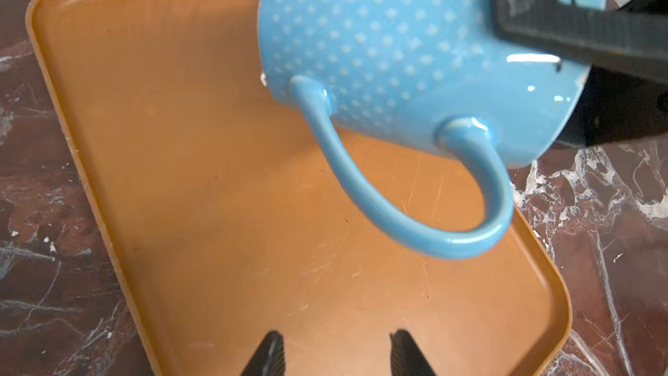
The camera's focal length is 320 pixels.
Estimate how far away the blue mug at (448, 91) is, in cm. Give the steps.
Actual size ≈ 8.6 cm
Opposite edges: (304, 116), (588, 67)
Apparent size = sqrt((588 - 304)^2 + (116 - 67)^2) = 288 px
Depth = focal length * actual size / apparent size = 320 * 8.6 / 288 = 9.6 cm
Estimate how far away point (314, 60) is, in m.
0.109
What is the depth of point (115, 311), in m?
0.176
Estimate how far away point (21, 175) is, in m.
0.185
